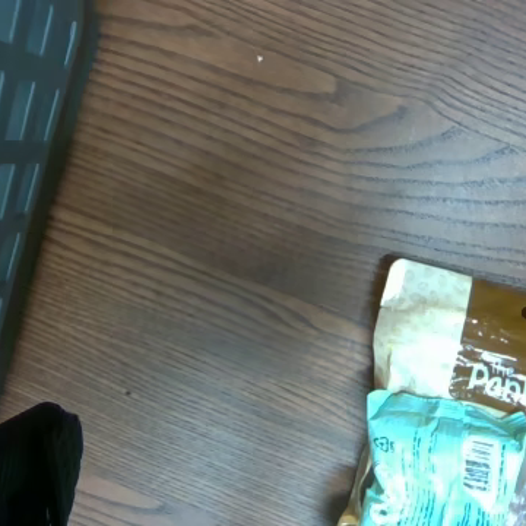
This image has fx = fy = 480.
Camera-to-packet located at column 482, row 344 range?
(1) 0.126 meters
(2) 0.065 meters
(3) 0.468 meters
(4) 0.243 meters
(4) 0.243 meters
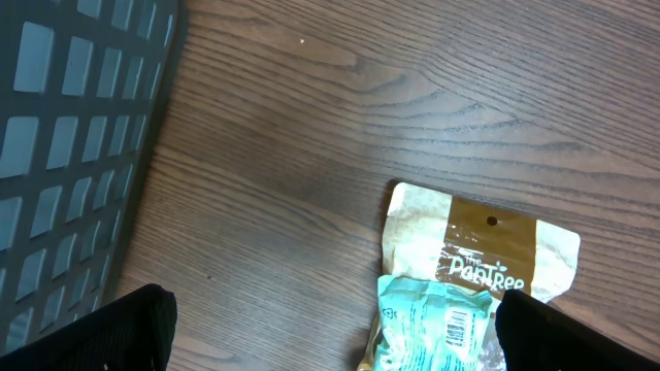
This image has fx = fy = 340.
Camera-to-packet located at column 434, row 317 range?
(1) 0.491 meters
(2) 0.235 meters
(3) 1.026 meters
(2) 0.235 meters
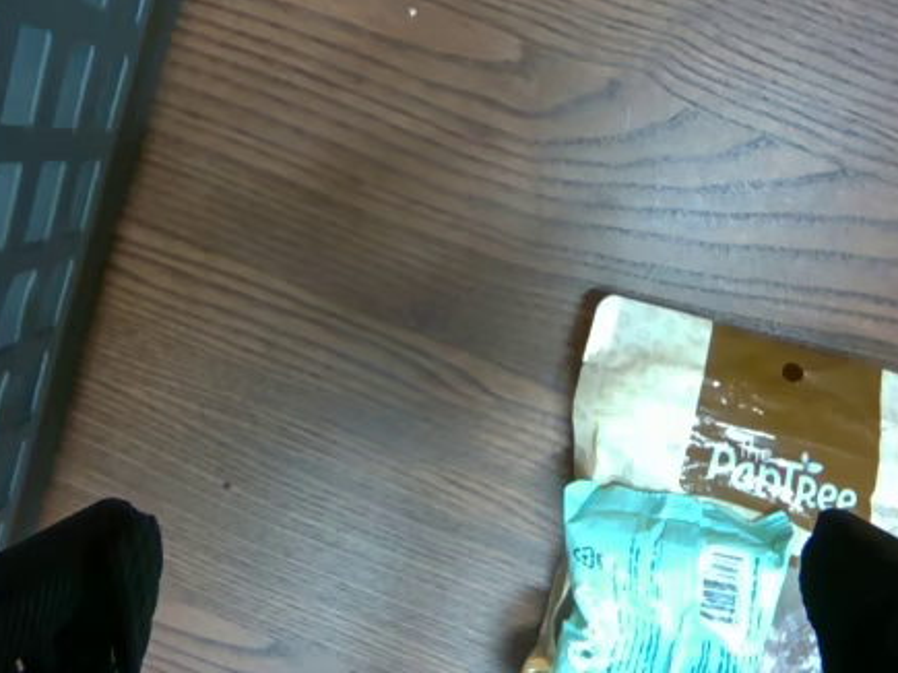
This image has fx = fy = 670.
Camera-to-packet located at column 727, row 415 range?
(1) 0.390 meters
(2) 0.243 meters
(2) 0.243 meters
